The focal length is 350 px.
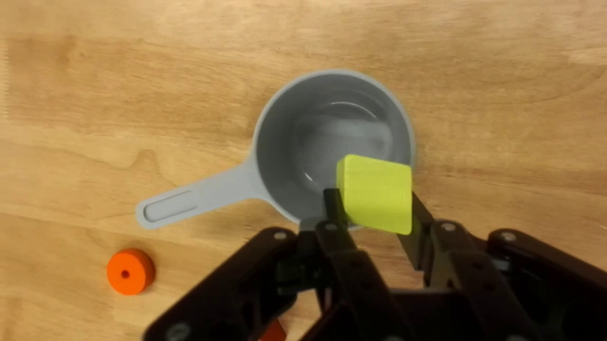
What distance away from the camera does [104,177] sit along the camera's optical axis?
10.97 inches

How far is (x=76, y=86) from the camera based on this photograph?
0.275m

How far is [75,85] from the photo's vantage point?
276mm

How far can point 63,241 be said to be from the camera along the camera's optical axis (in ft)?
0.961

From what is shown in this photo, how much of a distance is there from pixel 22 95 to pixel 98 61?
3.07 inches

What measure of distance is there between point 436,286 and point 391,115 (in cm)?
11.2

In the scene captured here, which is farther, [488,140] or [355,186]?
[488,140]

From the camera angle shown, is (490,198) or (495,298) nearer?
(495,298)

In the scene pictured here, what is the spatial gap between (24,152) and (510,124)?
370mm

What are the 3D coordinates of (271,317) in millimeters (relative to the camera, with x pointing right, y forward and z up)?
(-11, 113, -47)

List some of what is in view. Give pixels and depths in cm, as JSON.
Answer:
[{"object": "disc", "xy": [129, 271], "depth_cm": 27.1}, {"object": "yellow block", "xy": [377, 194], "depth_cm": 15.5}]

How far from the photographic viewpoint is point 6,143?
11.59 inches

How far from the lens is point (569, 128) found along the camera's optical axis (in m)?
0.211

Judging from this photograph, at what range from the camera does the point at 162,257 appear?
0.276 metres

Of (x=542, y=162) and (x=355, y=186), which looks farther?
(x=542, y=162)

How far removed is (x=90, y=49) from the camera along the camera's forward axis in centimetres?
26.9

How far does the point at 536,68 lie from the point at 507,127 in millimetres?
38

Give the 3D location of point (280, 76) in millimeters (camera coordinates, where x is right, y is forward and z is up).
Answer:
(-17, 242, 67)
